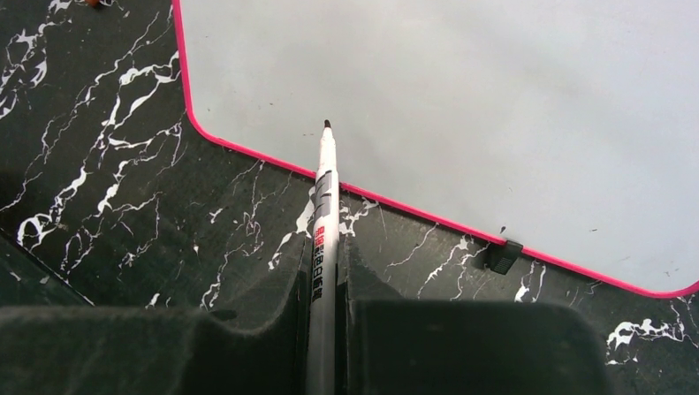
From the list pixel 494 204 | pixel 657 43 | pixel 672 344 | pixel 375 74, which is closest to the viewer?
pixel 657 43

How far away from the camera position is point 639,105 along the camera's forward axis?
0.698 feet

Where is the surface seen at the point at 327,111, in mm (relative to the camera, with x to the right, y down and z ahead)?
(-16, -62, 277)

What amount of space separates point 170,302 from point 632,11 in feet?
1.25

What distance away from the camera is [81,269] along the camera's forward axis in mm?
344

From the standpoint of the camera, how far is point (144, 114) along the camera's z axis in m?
0.36

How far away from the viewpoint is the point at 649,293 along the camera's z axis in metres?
0.29

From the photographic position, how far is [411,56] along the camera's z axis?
0.765 feet

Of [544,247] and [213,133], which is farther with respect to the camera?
[213,133]

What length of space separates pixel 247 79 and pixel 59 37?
0.24 m

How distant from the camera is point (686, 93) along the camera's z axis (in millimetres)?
202

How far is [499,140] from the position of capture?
9.89 inches

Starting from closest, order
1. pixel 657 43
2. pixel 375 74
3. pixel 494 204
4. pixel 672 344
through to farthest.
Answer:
pixel 657 43
pixel 375 74
pixel 494 204
pixel 672 344

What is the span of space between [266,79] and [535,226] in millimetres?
227

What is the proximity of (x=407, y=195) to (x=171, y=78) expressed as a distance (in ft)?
0.81

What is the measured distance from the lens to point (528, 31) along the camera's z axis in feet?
0.67

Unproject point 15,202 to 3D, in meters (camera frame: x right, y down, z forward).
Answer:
(-0.312, 0.005, 0.352)

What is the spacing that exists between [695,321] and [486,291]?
7.02 inches

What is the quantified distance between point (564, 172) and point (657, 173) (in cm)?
5.1

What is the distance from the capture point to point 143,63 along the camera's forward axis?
1.191 feet

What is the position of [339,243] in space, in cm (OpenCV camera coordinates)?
(-0.3, 1.6, 13.2)

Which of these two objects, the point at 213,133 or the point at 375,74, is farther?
the point at 213,133

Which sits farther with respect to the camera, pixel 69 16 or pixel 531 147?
pixel 69 16
